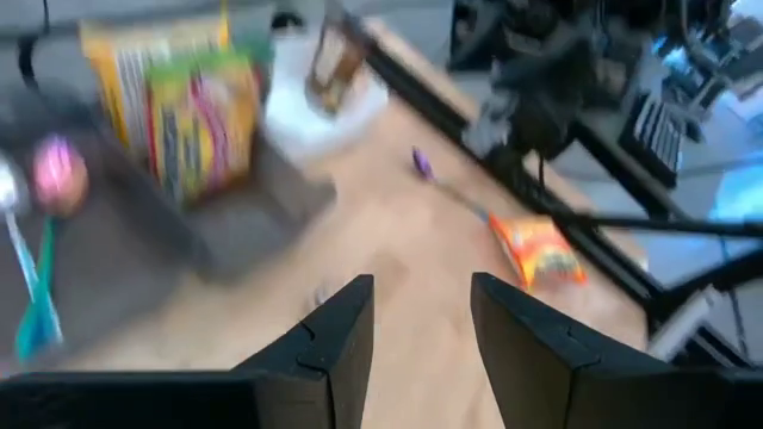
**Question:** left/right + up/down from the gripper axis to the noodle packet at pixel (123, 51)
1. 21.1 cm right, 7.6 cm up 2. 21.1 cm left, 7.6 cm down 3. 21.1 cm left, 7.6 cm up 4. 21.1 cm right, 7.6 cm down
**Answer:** 3

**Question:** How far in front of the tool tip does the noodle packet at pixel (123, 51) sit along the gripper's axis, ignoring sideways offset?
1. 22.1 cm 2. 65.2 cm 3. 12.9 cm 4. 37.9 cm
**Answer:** 1

